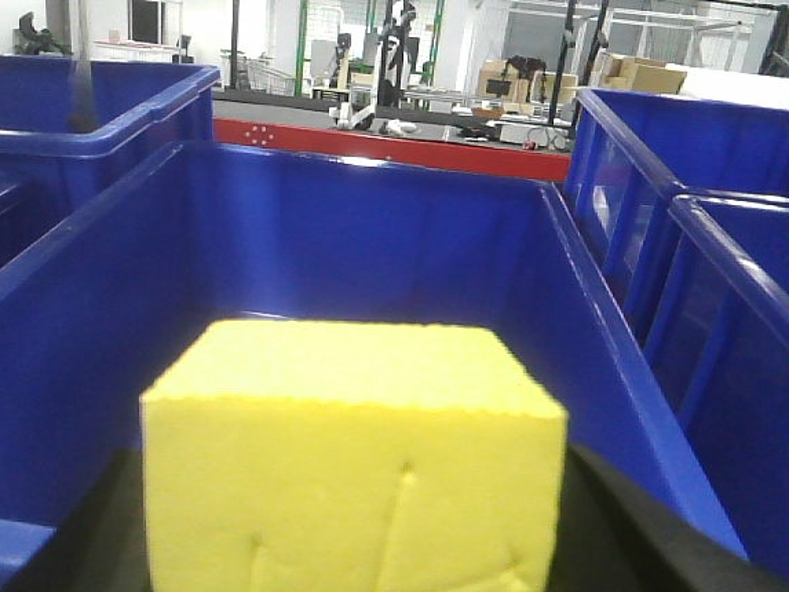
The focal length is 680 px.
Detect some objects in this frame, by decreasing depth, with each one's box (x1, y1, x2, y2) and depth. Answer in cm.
blue plastic bin: [565, 89, 789, 339]; 73.3 cm
blue plastic bin: [644, 197, 789, 578]; 50.2 cm

